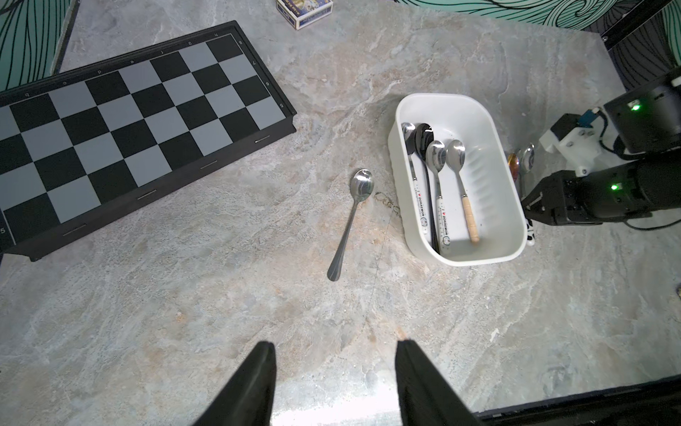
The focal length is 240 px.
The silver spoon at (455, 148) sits forty centimetres from the gripper's fingertips.
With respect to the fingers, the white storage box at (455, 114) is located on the right.
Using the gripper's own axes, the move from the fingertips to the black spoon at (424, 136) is fifteen centimetres right, two centimetres up and thirty-five centimetres forward.
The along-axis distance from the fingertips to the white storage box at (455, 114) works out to thirty-seven centimetres.
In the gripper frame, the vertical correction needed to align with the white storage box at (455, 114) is five centimetres up.
